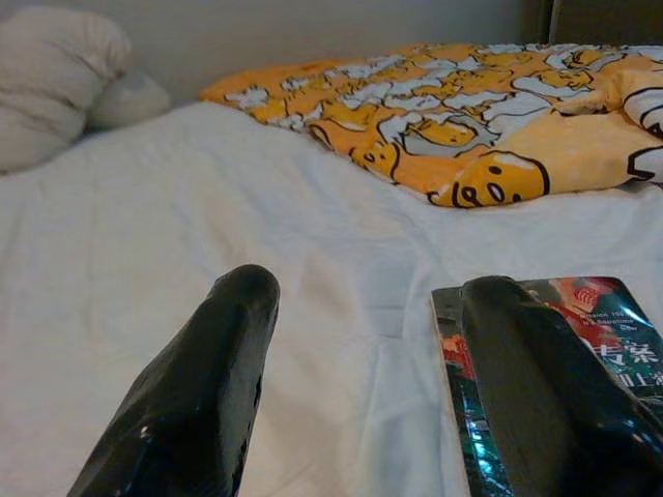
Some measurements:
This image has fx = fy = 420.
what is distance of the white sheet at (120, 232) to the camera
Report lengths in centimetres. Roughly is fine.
51 centimetres.
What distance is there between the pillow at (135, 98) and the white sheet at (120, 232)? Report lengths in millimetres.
593 millimetres.
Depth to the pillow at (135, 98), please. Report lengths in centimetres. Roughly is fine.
96 centimetres.
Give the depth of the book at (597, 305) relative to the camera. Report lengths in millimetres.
292 millimetres.
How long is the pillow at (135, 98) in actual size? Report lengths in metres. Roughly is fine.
0.18 metres.
